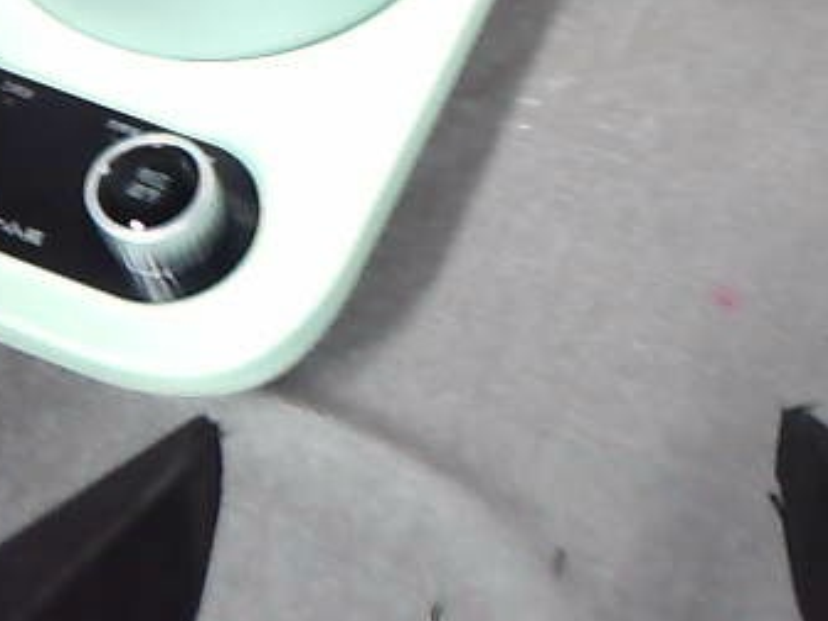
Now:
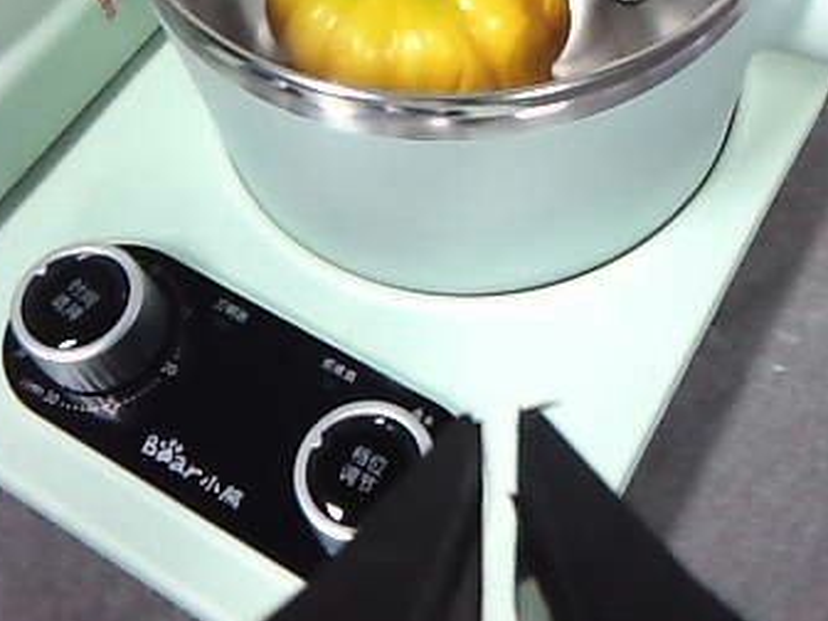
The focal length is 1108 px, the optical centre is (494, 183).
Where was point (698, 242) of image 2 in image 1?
[434, 5]
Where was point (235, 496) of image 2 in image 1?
[36, 236]
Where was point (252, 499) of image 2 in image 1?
[54, 238]
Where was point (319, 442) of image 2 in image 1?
[106, 169]
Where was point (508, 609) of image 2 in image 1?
[288, 293]
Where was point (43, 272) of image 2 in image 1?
out of view
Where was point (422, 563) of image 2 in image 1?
on the gripper
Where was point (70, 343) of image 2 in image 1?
out of view
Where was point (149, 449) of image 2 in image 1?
out of view
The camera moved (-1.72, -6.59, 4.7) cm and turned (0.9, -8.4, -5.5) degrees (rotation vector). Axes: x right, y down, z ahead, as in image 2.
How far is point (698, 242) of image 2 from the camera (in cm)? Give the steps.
In image 1: (434, 5)
Lens distortion: small
With the camera's turn undone = (434, 5) rotated by (-0.9, 8.4, 5.5) degrees = (613, 25)
Disparity in y = 25 - 242 = -217 px
Pixels from centre = 25 - 183 = -158 px
Depth = (focal length × move down - pixels from centre × move ahead) / disparity = (1108 × (-6.59) - (-158) × 4.7) / (-217) = (-7301.72 - (-742.6)) / (-217) = -6559.12 / (-217) = 30.2 cm
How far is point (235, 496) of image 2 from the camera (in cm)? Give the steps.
In image 1: (36, 236)
Lens distortion: small
With the camera's turn undone = (36, 236) rotated by (-0.9, 8.4, 5.5) degrees = (213, 216)
Disparity in y = 216 - 496 = -280 px
Pixels from centre = 216 - 183 = 33 px
Depth = (focal length × move down - pixels from centre × move ahead) / disparity = (1108 × (-6.59) - 33 × 4.7) / (-280) = (-7301.72 - 155.1) / (-280) = -7456.82 / (-280) = 26.6 cm
